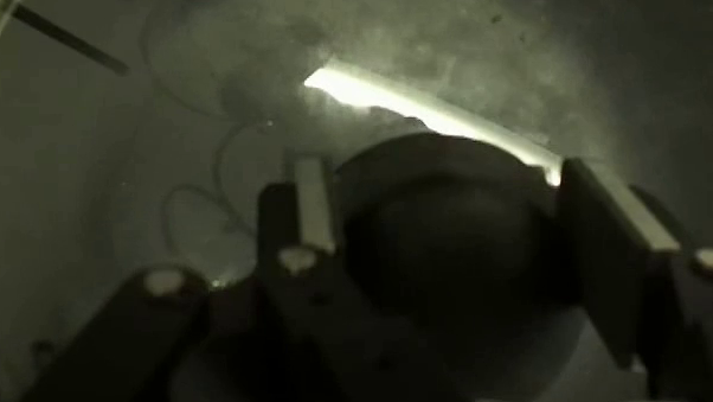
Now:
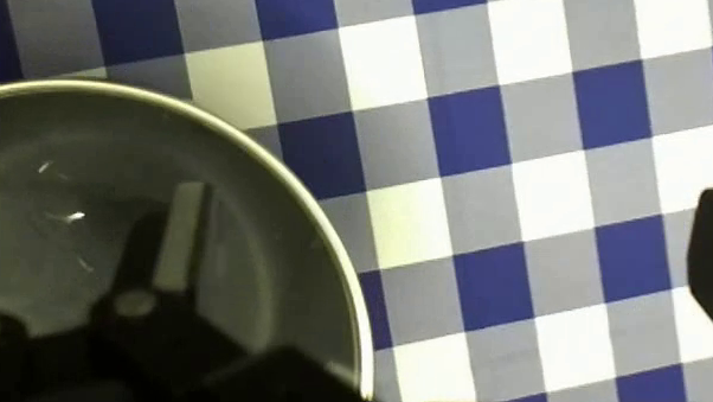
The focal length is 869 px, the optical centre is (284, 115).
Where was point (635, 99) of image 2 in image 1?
out of view
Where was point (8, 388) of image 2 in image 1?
on the gripper
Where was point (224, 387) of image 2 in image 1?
on the gripper
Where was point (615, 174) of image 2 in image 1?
out of view
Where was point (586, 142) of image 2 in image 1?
out of view
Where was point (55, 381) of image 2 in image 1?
on the gripper
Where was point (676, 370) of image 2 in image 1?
out of view
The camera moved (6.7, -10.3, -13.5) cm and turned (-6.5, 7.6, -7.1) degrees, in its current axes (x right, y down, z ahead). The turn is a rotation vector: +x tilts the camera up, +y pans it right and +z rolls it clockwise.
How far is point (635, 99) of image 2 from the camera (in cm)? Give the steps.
Match in image 1: out of view, so can't triangulate
Depth ≈ 47.0 cm
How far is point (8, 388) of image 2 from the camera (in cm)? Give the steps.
Match in image 1: it moves with the camera, so can't triangulate
Depth ≈ 9.8 cm
